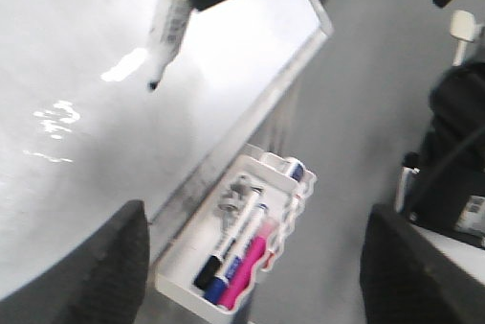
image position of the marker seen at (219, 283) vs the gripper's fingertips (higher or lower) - Lower
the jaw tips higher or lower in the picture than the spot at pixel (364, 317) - Higher
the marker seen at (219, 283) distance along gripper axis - 28 cm
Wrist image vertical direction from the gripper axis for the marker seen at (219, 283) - Down
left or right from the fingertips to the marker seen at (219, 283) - Left
